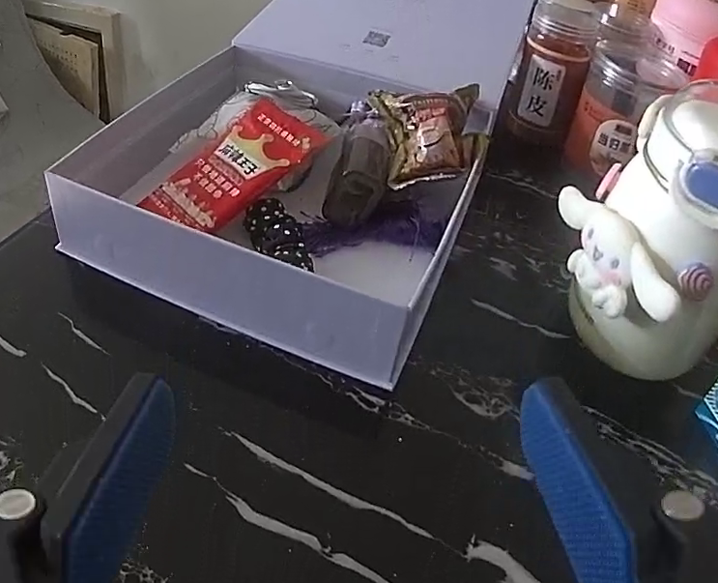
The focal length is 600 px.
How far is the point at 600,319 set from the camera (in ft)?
1.005

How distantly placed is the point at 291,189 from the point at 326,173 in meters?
0.034

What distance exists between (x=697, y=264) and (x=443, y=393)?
0.477 ft

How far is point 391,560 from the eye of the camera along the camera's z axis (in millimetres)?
241

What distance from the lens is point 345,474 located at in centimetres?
27.0

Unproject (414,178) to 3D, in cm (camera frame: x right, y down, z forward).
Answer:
(3.4, -6.9, 36.1)

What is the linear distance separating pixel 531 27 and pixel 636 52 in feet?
0.317

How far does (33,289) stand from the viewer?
31.9 centimetres

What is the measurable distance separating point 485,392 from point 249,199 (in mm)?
177

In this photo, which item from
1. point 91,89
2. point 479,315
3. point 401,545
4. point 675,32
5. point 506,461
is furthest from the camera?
point 91,89

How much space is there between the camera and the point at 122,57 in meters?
0.933

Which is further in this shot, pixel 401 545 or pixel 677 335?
pixel 677 335

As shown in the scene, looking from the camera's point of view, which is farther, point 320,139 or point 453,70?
point 453,70

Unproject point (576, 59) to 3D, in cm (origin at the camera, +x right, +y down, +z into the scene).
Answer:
(18.6, -19.1, 45.0)

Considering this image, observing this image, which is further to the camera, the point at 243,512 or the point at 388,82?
the point at 388,82

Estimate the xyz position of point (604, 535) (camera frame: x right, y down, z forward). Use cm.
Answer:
(3.6, 3.7, 7.8)

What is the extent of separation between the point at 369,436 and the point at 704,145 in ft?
0.692

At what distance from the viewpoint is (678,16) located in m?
0.421

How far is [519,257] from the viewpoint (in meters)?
0.397

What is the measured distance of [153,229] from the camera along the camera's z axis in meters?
0.297

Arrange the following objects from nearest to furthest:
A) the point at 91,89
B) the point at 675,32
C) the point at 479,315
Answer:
the point at 479,315, the point at 675,32, the point at 91,89

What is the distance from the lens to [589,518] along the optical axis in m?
0.083

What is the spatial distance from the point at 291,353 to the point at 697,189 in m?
0.219
